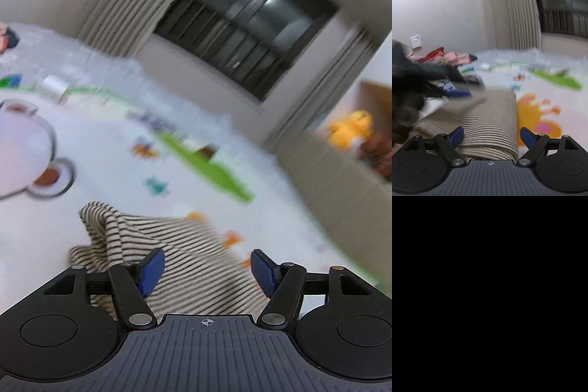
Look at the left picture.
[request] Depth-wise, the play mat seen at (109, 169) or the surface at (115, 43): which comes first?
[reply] That would be the play mat seen at (109, 169).
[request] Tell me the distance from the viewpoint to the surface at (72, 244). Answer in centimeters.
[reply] 17.2 cm from the camera.
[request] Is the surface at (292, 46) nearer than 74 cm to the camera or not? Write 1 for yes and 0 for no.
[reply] 0
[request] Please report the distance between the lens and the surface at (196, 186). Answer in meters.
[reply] I'd say 0.401 m.
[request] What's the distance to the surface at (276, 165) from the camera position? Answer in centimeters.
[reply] Maybe 120.6 cm.
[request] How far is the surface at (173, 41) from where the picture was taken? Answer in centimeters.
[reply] It's about 173.3 cm away.
